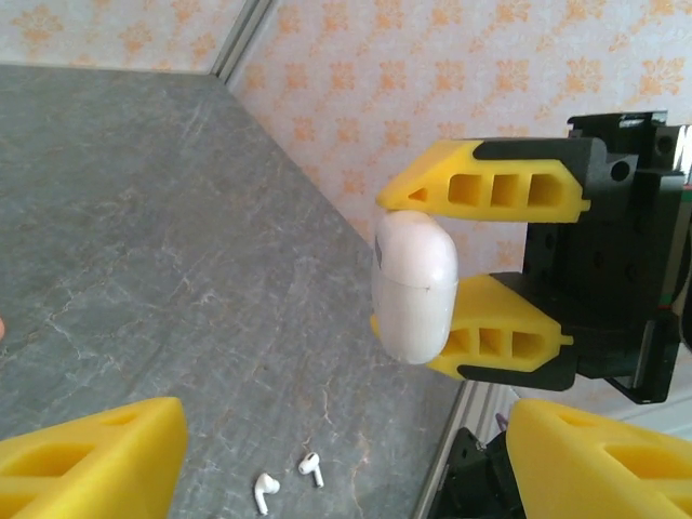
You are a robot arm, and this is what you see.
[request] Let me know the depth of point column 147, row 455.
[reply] 7.7 cm
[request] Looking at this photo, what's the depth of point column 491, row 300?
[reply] 16.2 cm
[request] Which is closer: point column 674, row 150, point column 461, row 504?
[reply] Point column 674, row 150
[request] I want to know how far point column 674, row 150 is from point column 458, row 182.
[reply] 6.5 cm
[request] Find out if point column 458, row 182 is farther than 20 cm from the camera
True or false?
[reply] False
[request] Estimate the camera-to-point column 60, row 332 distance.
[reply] 36.0 cm
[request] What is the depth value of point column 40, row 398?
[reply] 32.3 cm
